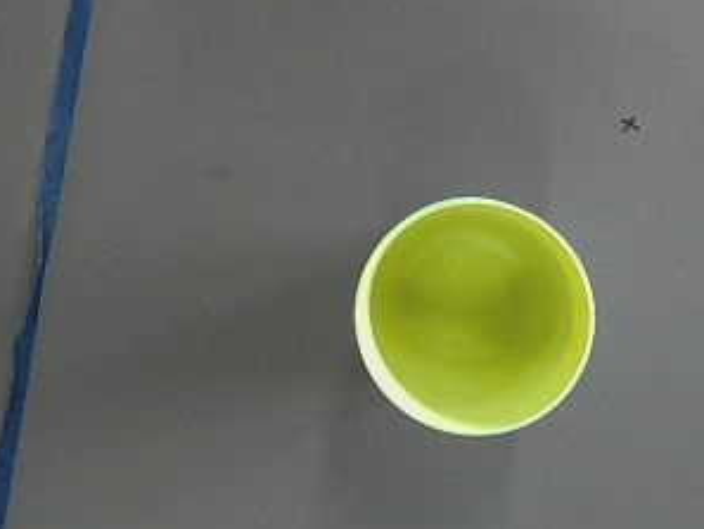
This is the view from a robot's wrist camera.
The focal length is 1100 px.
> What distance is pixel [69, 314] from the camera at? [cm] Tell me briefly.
Pixel [69, 314] sits 46.7 centimeters from the camera.
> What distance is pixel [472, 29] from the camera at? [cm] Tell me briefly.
Pixel [472, 29] sits 44.9 centimeters from the camera.
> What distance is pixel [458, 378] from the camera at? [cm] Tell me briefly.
Pixel [458, 378] sits 43.0 centimeters from the camera.
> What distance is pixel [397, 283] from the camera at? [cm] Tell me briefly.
Pixel [397, 283] sits 44.6 centimeters from the camera.
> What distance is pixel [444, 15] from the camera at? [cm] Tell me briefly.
Pixel [444, 15] sits 44.9 centimeters from the camera.
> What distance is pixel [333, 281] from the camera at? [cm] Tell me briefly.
Pixel [333, 281] sits 45.9 centimeters from the camera.
